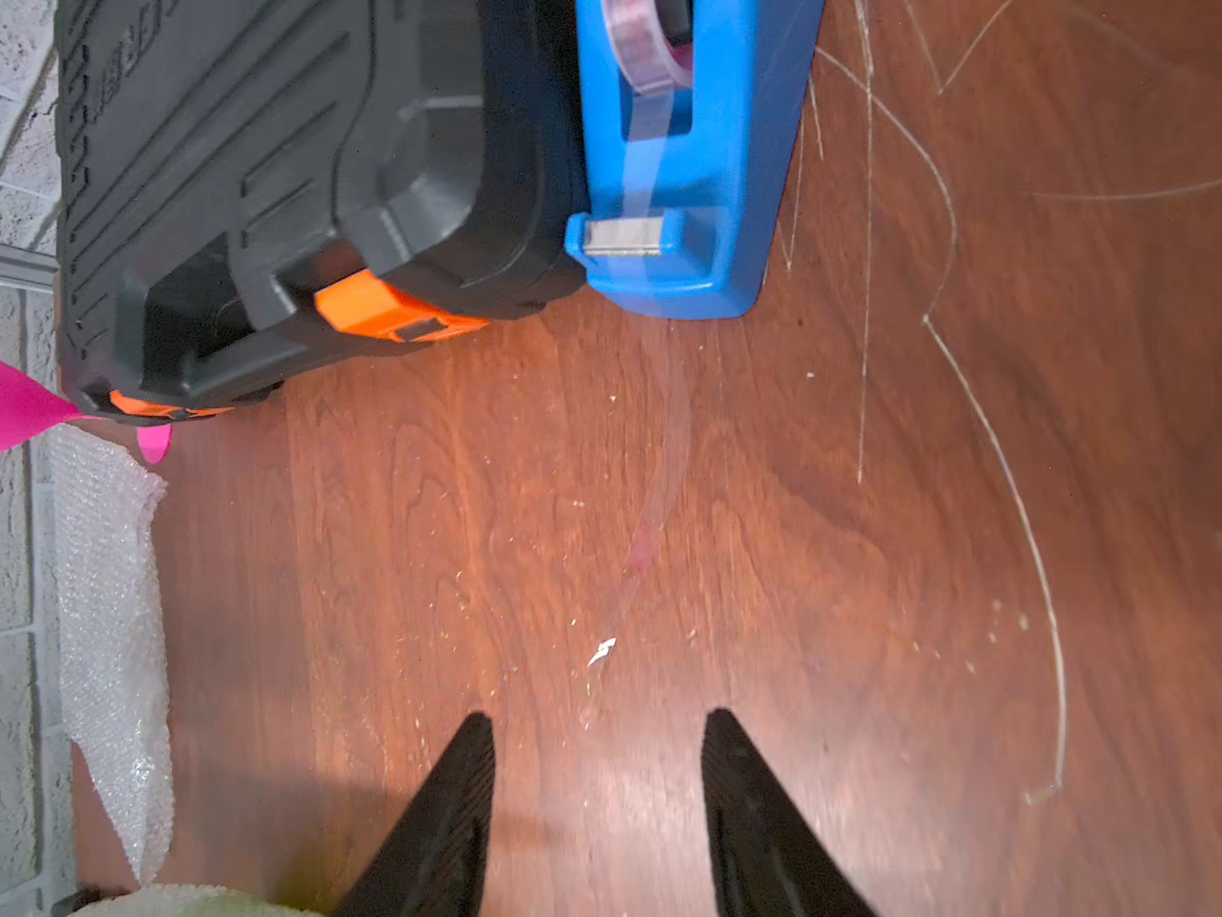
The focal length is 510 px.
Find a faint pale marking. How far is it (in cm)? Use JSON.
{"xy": [1061, 737], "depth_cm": 11.7}
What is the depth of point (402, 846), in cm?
6.5
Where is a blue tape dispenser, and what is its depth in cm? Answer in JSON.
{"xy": [695, 74], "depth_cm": 12.3}
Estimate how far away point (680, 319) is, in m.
0.166
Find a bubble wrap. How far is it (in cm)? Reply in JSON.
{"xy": [114, 666], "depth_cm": 45.4}
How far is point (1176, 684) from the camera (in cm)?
10.7
